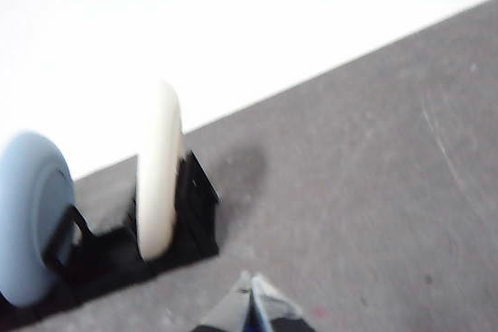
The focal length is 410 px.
Input: Looking down the gripper's axis, how far ahead of the tips is the blue plate seen at (32, 190)?
Output: 285 millimeters.
Input: Estimate how far the blue plate seen at (32, 190) sits to the left or right of the gripper tips.
Output: Left: 223 millimeters.
